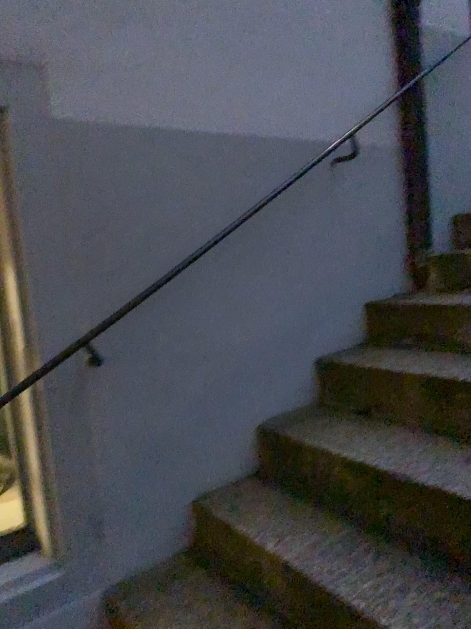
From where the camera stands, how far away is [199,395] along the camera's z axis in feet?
5.88

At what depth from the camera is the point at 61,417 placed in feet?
4.93

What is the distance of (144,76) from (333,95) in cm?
90

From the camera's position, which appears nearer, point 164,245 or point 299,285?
point 164,245

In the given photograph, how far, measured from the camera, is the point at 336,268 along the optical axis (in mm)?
2209

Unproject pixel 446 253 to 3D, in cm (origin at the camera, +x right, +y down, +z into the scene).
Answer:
(96, -25, 236)

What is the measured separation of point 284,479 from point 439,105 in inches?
74.9

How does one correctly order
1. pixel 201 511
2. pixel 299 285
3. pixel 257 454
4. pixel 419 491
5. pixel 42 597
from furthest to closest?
pixel 299 285, pixel 257 454, pixel 201 511, pixel 42 597, pixel 419 491

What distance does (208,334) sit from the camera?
1.81m

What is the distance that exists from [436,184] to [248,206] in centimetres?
114

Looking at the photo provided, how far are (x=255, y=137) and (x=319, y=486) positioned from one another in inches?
48.8

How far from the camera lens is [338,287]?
222 centimetres

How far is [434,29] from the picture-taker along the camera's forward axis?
260 centimetres

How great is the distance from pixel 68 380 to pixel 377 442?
965mm

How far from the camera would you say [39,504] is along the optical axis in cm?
150

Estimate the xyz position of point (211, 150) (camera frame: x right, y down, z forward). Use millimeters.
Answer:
(-81, -547, 1816)

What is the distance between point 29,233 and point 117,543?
3.17ft

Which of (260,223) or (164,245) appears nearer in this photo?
(164,245)

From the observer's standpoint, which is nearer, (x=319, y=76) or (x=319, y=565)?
(x=319, y=565)

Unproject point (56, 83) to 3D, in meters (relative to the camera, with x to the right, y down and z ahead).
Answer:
(-0.51, -0.64, 1.49)

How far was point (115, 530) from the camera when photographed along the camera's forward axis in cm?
161

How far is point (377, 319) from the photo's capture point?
2168mm

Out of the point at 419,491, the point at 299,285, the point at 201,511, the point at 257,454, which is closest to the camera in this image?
the point at 419,491
